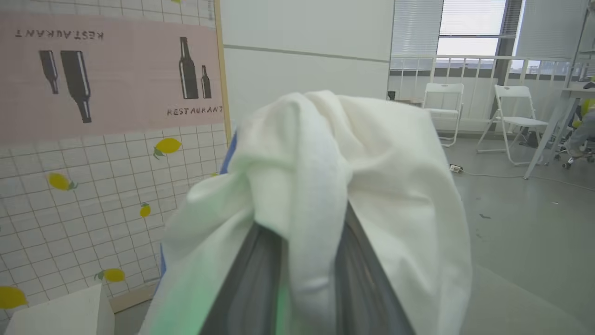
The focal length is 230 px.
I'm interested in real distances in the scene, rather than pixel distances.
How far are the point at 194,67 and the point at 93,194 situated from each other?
0.37 meters

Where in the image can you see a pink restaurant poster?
(112, 70)

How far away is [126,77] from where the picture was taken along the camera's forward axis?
478 mm

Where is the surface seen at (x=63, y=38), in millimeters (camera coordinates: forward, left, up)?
(406, 444, 228)

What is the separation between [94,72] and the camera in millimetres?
446

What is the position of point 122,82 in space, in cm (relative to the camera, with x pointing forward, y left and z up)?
(47.8, 37.4, 16.4)

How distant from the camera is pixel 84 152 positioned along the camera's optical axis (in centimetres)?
47.0

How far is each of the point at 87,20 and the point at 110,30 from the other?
0.04m

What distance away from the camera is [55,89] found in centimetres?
41.9

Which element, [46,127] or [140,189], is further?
[140,189]

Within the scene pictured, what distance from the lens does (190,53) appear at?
0.53 meters

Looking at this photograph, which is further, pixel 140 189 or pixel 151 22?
pixel 140 189

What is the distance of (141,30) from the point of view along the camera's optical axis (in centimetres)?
47.1

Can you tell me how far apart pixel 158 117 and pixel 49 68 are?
0.21 metres

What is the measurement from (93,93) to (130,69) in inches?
3.49

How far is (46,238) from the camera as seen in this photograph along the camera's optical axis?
46.3cm

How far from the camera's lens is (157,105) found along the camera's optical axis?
52.4 cm
